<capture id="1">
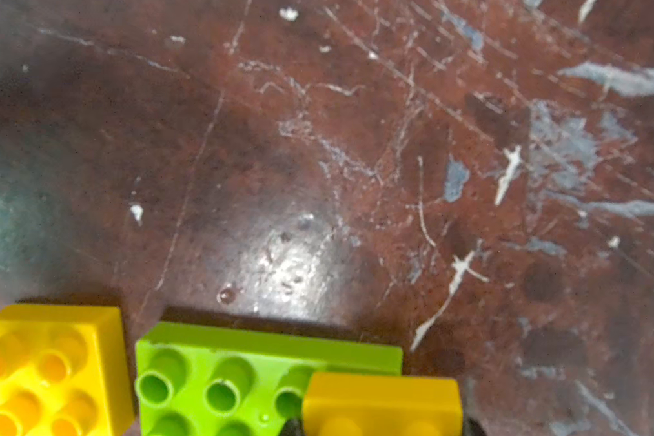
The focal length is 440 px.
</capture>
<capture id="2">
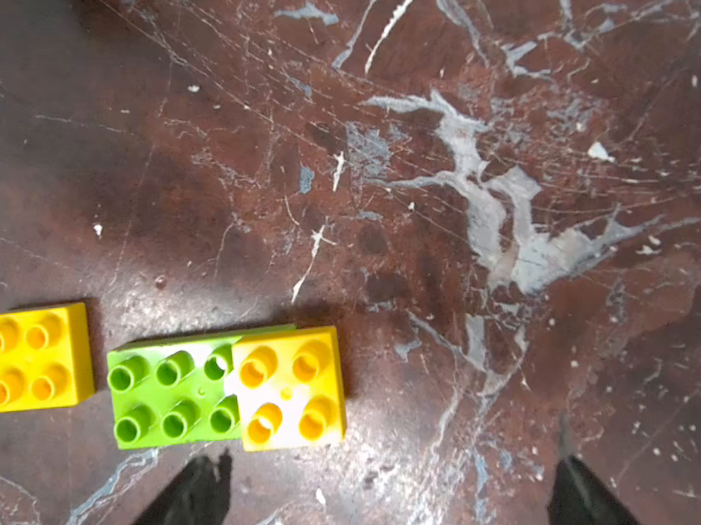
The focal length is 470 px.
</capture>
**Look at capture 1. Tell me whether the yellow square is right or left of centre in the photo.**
Left

